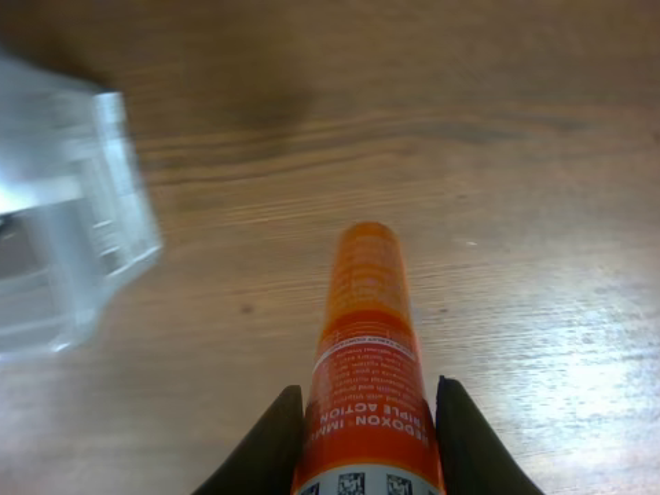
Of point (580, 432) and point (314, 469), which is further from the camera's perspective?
point (580, 432)

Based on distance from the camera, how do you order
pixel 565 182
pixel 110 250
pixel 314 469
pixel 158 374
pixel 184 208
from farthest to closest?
pixel 158 374 → pixel 184 208 → pixel 565 182 → pixel 110 250 → pixel 314 469

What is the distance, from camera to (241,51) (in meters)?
0.253

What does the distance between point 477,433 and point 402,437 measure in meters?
0.012

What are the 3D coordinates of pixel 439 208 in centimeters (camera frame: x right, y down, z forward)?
(6.6, -2.4, 26.7)

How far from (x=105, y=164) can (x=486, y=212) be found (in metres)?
0.215

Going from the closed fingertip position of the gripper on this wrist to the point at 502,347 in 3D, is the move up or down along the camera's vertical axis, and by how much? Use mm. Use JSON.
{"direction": "down", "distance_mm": 31}

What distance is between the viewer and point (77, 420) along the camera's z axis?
331 millimetres

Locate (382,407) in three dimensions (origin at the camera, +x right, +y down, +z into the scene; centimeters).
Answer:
(0.9, 2.8, 7.7)

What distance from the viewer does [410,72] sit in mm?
248

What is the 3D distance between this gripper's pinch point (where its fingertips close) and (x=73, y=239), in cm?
16.1

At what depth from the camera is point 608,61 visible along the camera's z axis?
0.774 ft

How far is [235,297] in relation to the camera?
0.295 metres

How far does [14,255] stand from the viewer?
0.300 metres

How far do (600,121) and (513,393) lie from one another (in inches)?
7.10

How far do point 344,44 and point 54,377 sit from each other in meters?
0.298

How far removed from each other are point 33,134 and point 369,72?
0.541ft

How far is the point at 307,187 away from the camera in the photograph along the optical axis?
271mm

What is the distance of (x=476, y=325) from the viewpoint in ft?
0.933

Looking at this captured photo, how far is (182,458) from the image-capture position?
33.2cm

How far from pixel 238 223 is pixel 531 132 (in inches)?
7.18

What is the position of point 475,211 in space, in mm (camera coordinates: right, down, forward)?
(88, -22, 265)

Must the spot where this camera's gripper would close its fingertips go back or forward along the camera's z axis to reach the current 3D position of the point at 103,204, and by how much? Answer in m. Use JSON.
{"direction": "forward", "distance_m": 0.136}

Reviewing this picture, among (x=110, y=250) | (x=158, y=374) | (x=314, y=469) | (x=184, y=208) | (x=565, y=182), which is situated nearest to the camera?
(x=314, y=469)

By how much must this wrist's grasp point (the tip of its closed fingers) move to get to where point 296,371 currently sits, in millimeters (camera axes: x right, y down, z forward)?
(-27, 50, 210)

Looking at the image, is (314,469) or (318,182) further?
(318,182)

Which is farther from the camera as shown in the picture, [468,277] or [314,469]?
[468,277]
